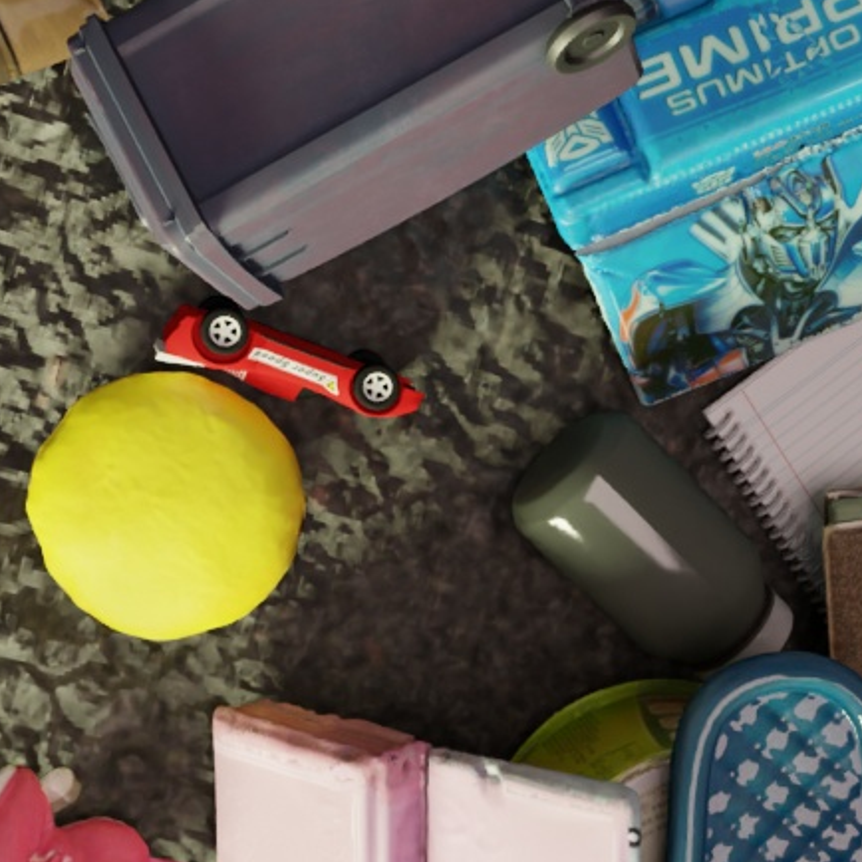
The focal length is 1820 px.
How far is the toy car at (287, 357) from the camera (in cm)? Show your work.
Endpoints: (166, 323), (423, 401)
True span ~ 9.4 cm
Span in the image = sqrt((423 - 166)**2 + (401 - 323)**2) = 269 px
Distance = focal length * true span / span in the image = 1820 * 9.4 / 269 = 63.6 cm
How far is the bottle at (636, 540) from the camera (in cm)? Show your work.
Endpoints: (557, 433), (781, 650)
True span ~ 11.6 cm
Span in the image = sqrt((781 - 557)**2 + (650 - 433)**2) = 312 px
Distance = focal length * true span / span in the image = 1820 * 11.6 / 312 = 67.7 cm
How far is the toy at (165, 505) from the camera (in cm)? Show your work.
Endpoints: (25, 505), (305, 505)
True span ~ 9.7 cm
Span in the image = 305 - 25 = 280 px
Distance = focal length * true span / span in the image = 1820 * 9.7 / 280 = 63.0 cm
